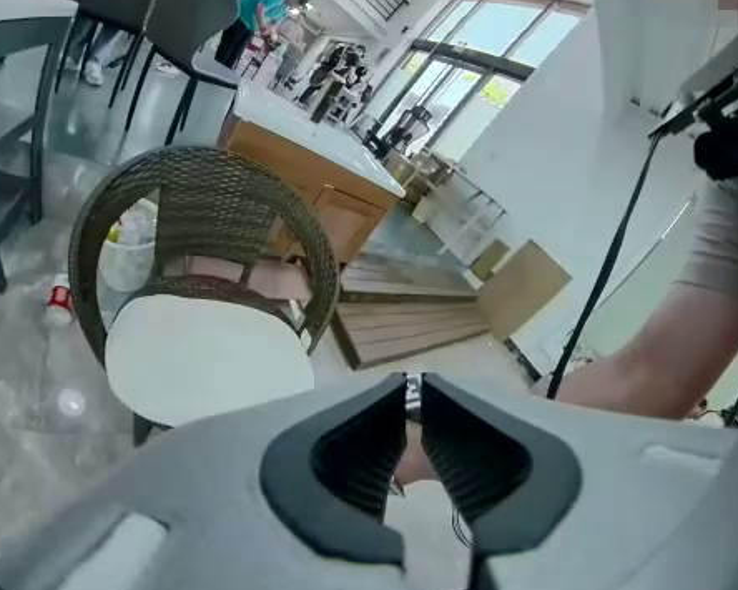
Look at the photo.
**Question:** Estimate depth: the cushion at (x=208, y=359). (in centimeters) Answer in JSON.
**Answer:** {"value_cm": 46.9}

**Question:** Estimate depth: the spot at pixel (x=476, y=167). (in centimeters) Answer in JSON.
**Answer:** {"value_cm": 269.1}

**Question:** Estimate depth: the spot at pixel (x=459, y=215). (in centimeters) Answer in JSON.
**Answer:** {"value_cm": 254.7}

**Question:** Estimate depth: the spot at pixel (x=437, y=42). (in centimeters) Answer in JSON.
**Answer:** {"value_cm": 332.3}

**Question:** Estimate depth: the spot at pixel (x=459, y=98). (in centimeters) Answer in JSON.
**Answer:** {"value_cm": 312.9}

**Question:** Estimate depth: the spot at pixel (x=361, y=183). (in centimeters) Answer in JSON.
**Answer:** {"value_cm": 76.3}

